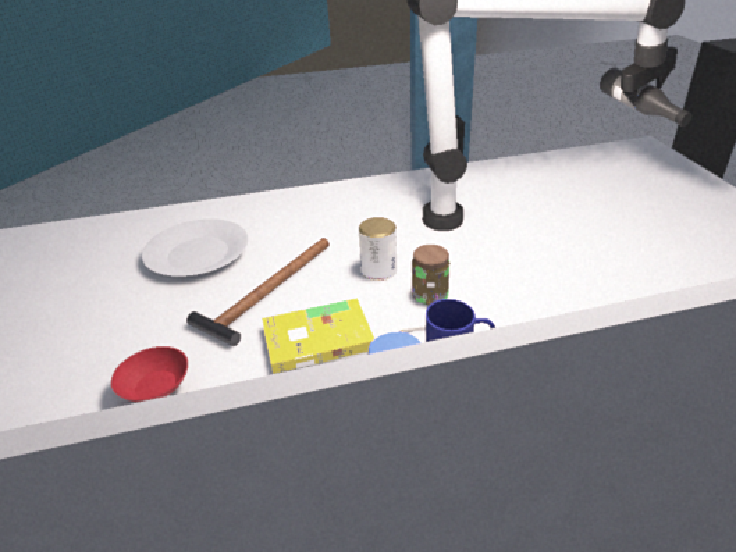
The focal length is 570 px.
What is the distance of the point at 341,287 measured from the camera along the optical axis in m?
1.130

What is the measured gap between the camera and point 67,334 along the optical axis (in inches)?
41.58

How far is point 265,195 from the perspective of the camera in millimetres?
1451

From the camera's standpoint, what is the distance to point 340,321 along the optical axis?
3.319ft

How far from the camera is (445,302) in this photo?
95.2 centimetres

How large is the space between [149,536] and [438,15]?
93.0 centimetres

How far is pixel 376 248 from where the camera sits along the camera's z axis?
1.088 metres

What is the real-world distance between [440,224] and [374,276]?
0.230 meters

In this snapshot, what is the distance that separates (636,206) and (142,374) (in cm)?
112.4

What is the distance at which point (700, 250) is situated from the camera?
1171mm

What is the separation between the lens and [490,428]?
15.65 inches

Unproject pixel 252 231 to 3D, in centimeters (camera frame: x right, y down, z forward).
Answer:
(-26.3, -10.1, 131.4)

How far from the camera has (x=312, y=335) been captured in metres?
0.986

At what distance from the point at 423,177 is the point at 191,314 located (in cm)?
72.8

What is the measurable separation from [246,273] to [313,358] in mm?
313

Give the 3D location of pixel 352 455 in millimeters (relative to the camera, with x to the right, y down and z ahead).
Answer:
(-10, 118, 377)

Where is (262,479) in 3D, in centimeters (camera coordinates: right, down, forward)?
(-6.7, 13.0, 36.8)

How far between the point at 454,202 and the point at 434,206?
44mm
